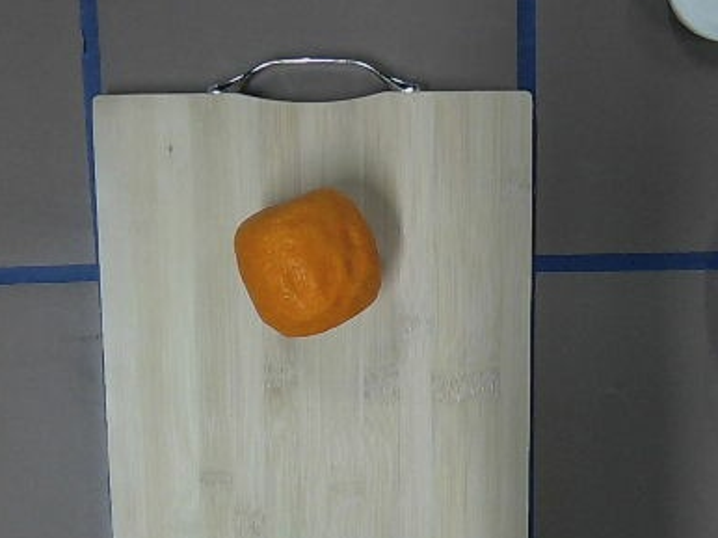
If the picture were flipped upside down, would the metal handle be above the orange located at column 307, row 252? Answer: no
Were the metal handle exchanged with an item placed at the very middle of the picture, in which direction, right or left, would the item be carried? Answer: left
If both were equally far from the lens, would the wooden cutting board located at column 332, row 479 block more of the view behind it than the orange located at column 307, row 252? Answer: yes
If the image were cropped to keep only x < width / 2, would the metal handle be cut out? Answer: no
